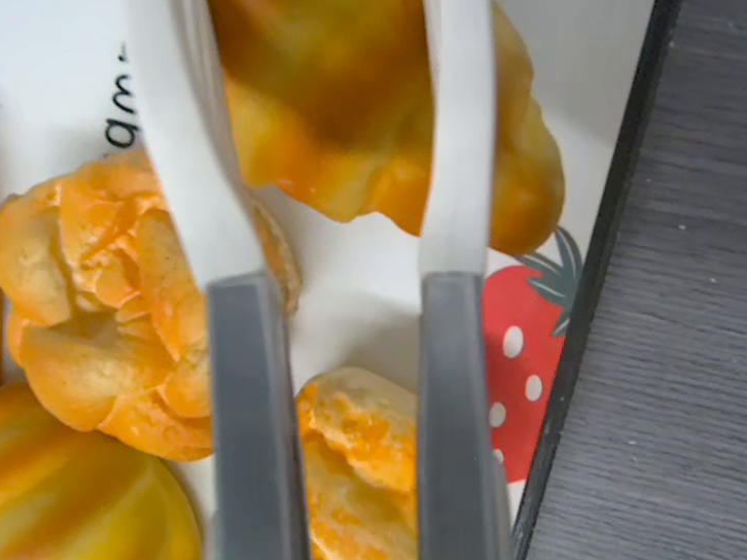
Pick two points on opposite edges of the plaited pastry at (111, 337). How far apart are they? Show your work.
Actual size ≈ 8.3 cm
Opposite edges: (49, 181), (158, 456)
Size in pixels = √((158 - 49)² + (456 - 181)²) = 296 px
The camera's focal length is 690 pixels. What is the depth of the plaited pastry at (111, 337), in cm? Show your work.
Distance from the camera = focal length × actual size / size in pixels = 690 × 8.3 / 296 = 19.3 cm
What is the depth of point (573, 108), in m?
0.21
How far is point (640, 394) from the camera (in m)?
0.22
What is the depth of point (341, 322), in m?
0.23
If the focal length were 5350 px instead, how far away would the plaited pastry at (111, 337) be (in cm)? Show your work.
Distance from the camera = focal length × actual size / size in pixels = 5350 × 8.3 / 296 = 150.0 cm
